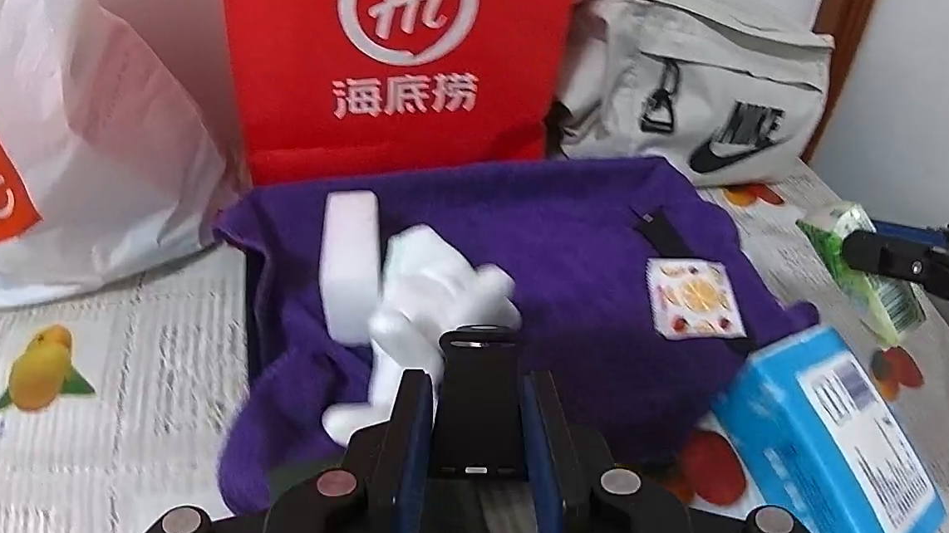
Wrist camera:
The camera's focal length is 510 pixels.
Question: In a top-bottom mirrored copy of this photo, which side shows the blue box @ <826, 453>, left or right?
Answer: Right

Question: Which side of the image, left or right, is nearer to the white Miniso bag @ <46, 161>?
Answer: Left

